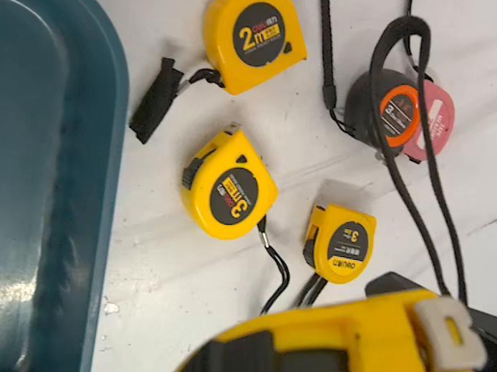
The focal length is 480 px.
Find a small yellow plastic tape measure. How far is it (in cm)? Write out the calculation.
Pixel: (253, 35)
Endpoints: (207, 54), (295, 9)
Apparent size = sqrt((295 - 207)^2 + (54 - 9)^2) = 99 px
True size ≈ 6.0 cm
Depth = focal length * true size / apparent size = 480 * 6.0 / 99 = 29.1 cm
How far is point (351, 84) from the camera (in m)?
0.371
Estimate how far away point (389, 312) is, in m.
0.081
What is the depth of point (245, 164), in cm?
30.2
